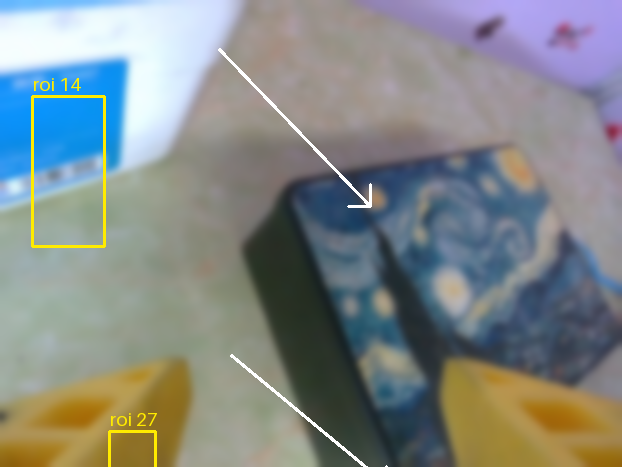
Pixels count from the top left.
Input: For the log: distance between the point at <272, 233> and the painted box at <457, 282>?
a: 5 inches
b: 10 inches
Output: a: 5 inches
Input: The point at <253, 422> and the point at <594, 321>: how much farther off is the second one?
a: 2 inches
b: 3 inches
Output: a: 2 inches
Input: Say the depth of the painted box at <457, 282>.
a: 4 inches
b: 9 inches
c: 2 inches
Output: b: 9 inches
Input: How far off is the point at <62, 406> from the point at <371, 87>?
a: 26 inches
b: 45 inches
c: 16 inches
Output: c: 16 inches
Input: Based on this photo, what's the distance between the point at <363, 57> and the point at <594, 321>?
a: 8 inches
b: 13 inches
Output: b: 13 inches
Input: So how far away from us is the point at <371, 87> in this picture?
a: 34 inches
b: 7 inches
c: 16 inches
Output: c: 16 inches
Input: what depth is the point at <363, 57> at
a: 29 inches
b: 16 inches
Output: b: 16 inches
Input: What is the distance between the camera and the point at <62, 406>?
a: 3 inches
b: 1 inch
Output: a: 3 inches
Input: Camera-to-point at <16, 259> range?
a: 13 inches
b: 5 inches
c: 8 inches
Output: c: 8 inches
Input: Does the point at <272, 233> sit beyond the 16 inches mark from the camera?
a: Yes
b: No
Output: b: No
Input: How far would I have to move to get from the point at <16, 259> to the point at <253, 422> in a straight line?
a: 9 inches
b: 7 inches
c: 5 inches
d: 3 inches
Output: b: 7 inches
